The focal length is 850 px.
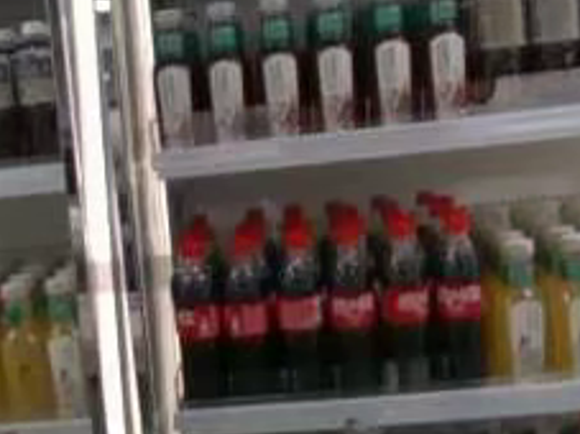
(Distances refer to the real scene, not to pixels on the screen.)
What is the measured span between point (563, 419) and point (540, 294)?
301mm

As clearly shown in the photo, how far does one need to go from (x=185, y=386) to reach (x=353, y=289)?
269mm

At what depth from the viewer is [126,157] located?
108.6cm

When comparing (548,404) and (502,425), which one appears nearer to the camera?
(548,404)

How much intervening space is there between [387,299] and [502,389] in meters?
0.187

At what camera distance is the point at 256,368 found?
3.857ft

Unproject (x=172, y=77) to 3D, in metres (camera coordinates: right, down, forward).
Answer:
(-0.164, -0.190, 1.163)

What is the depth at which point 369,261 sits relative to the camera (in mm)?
1182

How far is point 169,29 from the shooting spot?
3.850 feet

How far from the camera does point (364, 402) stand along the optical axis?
3.765 feet

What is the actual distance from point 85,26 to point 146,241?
0.954ft

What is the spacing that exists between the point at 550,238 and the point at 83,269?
624 mm

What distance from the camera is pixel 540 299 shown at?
1.176m

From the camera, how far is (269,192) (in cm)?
149.1

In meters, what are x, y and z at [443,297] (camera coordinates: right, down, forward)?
(0.198, 0.108, 1.167)

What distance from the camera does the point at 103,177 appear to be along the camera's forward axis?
1.033 m

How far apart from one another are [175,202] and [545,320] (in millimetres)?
616

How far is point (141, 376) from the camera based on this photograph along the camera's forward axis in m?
1.096

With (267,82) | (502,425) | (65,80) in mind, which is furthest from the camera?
(502,425)

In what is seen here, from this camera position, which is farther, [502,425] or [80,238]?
[502,425]

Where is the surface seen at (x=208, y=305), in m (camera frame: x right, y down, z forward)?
(-0.115, 0.121, 1.158)

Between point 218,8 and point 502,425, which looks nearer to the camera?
point 218,8

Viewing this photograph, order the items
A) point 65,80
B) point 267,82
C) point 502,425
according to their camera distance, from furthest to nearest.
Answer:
point 502,425
point 267,82
point 65,80
